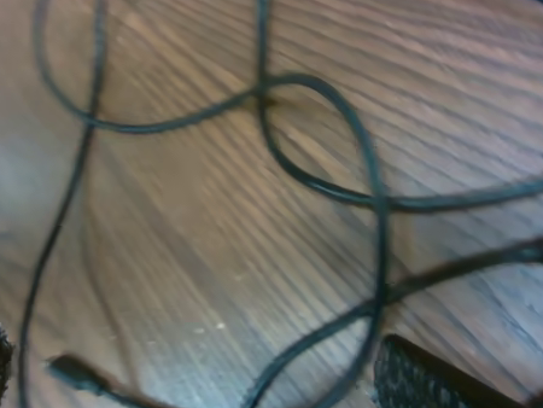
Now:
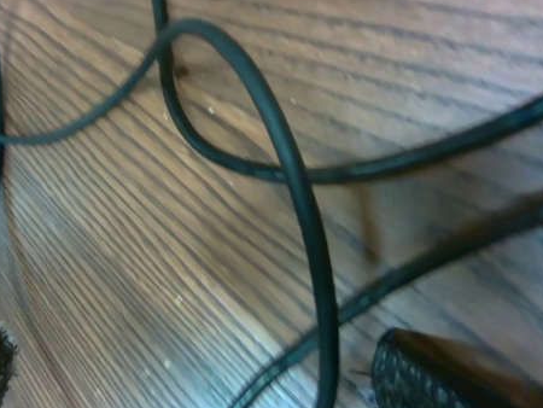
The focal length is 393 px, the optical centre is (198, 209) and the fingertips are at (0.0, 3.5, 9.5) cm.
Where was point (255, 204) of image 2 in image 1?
[316, 214]
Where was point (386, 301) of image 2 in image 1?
[406, 299]
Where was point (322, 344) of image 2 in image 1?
[375, 312]
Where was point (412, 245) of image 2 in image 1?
[430, 262]
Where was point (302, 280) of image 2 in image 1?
[344, 276]
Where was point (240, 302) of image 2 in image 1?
[291, 286]
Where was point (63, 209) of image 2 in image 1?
[143, 191]
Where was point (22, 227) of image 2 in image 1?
[100, 201]
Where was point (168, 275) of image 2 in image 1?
[234, 257]
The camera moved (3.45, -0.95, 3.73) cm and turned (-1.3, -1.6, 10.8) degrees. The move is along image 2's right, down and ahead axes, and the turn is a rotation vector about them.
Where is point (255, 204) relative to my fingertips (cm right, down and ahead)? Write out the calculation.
Same point in image 1: (316, 214)
Lens distortion: small
Without the rotation = (316, 214) rotated by (1.3, 1.6, -10.8) degrees = (326, 182)
Shift in x = 326 - 255 = 71 px
Pixels from centre = 326 - 198 = 128 px
Depth = (focal length * move right - pixels from centre * move ahead) / shift = (393 * 3.45 - 128 * 3.73) / 71 = (1355.85 - 477.44) / 71 = 878.41 / 71 = 12.4 cm
Right of the camera = (x - centre x) * depth / focal length = (255 - 198) * 12.4 / 393 = 1.8 cm
Down from the camera = (y - centre y) * depth / focal length = (204 - 209) * 12.4 / 393 = -0.2 cm
From the fingertips = (right, down, depth) - fingertips = (1.8, -0.2, 12.4) - (0.0, 3.5, 9.5) = (1.8, -3.7, 2.9) cm
Between the fingers? no
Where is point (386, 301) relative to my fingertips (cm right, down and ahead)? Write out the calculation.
Same point in image 1: (406, 299)
Lens distortion: small
Without the rotation = (406, 299) rotated by (1.3, 1.6, -10.8) degrees = (432, 249)
Shift in y = 249 - 301 = -52 px
Pixels from centre = 249 - 209 = 40 px
Depth = (focal length * move down - pixels from centre * move ahead) / shift = (393 * (-0.95) - 40 * 3.73) / (-52) = (-373.35 - 149.2) / (-52) = -522.55 / (-52) = 10.0 cm
Right of the camera = (x - centre x) * depth / focal length = (386 - 198) * 10.0 / 393 = 4.8 cm
Down from the camera = (y - centre y) * depth / focal length = (301 - 209) * 10.0 / 393 = 2.3 cm
From the fingertips = (right, down, depth) - fingertips = (4.8, 2.3, 10.0) - (0.0, 3.5, 9.5) = (4.8, -1.2, 0.5) cm
Between the fingers? maybe
